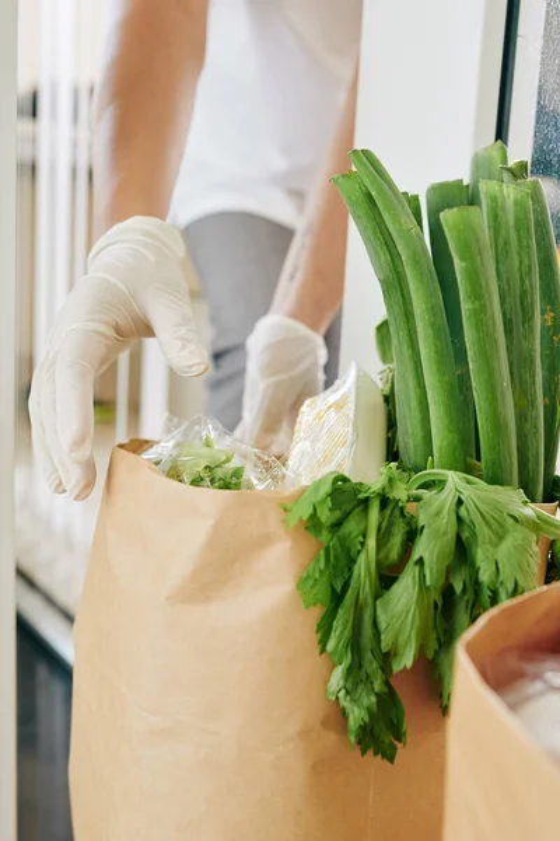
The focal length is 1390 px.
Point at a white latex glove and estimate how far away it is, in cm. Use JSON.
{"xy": [102, 332], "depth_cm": 122.4}
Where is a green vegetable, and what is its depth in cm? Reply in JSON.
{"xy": [423, 313], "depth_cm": 105.2}
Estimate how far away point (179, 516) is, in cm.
103.1
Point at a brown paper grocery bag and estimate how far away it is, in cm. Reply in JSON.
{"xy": [224, 686], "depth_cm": 102.6}
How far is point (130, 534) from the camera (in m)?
1.078
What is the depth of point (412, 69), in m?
1.521
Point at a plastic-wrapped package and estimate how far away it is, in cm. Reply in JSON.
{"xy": [213, 459], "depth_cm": 110.6}
